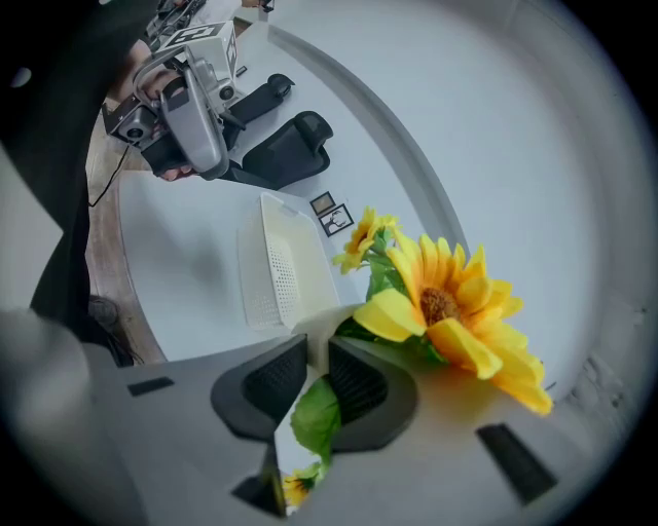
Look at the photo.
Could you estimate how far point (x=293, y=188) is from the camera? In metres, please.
1.038 m

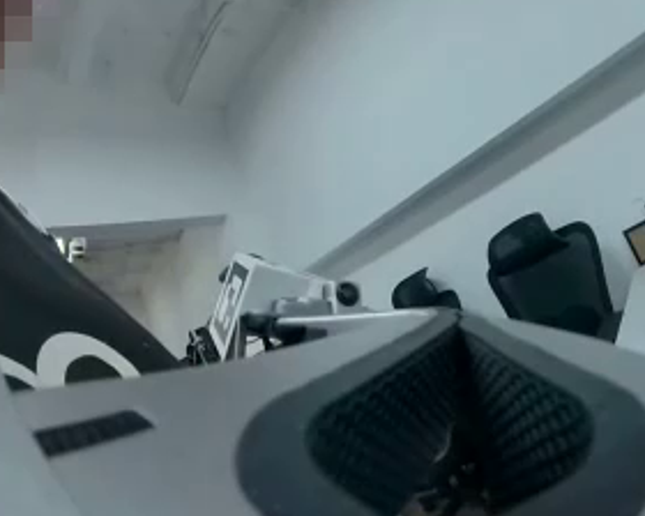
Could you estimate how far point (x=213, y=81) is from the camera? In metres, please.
2.489 m

